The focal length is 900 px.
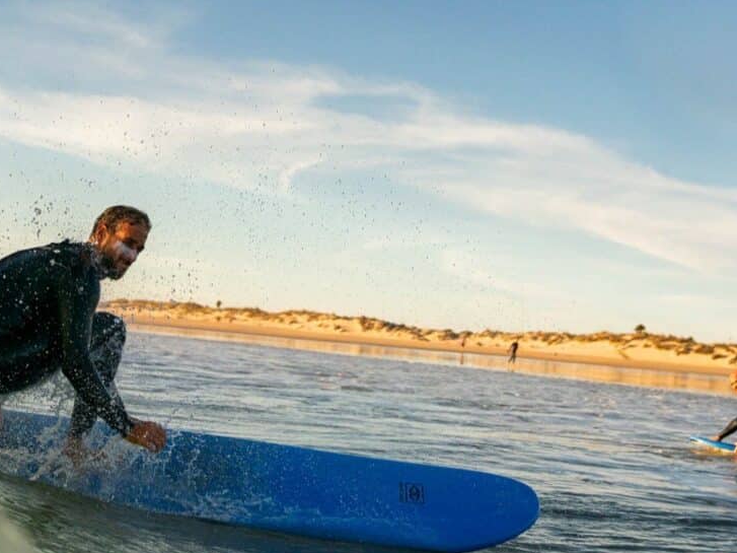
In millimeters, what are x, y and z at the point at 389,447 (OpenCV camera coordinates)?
(187, 1564, 8180)

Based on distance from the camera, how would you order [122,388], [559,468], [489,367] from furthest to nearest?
[489,367], [122,388], [559,468]

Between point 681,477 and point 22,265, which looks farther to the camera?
point 681,477

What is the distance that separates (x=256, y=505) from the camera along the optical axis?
4914mm

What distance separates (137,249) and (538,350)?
51.6 m

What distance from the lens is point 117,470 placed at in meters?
4.98

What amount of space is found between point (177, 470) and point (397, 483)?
1.27 metres

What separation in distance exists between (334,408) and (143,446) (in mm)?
7233

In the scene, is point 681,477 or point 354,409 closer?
point 681,477

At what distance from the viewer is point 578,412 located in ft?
50.1

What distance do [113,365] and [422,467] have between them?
1.90 metres

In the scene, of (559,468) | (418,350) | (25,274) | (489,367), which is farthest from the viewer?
(418,350)

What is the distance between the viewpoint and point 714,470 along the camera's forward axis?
31.6 ft

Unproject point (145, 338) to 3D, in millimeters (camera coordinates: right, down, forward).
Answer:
(-7335, 2031, 28844)

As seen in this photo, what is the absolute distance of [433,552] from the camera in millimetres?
4950

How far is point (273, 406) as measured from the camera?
34.4 ft

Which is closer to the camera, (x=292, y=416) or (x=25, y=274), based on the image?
(x=25, y=274)

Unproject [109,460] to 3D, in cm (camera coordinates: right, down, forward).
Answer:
(-148, 105, 498)

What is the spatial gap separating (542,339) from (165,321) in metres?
25.0

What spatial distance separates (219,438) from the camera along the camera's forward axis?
5322mm

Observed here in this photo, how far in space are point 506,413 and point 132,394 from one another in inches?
237

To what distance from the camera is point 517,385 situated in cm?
2228

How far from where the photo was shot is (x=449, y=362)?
33.7m
